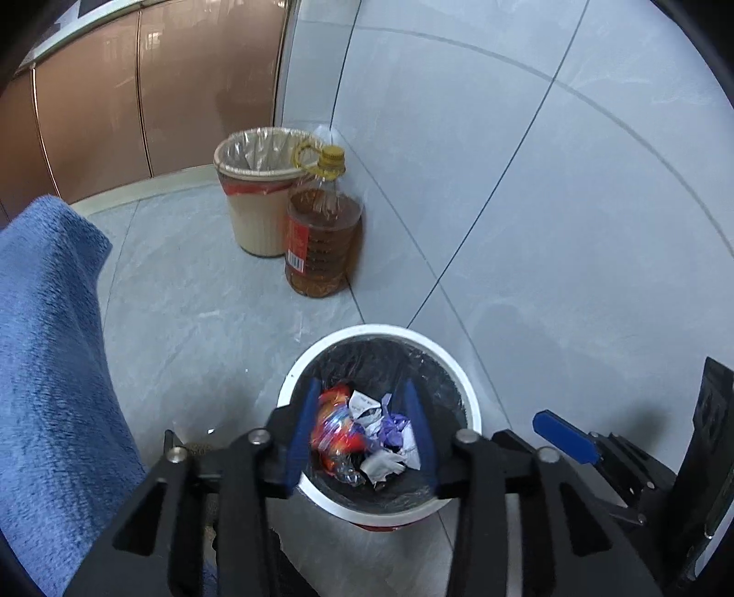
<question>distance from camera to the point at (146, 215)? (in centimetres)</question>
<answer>72.5 cm</answer>
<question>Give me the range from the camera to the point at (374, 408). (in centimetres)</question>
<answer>45.4 cm</answer>
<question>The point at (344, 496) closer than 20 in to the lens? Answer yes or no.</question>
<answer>yes</answer>
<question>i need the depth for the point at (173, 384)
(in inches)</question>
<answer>19.2 in</answer>
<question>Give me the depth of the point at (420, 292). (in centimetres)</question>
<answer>43.8 cm</answer>
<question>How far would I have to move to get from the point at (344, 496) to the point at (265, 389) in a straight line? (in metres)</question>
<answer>0.329 m</answer>
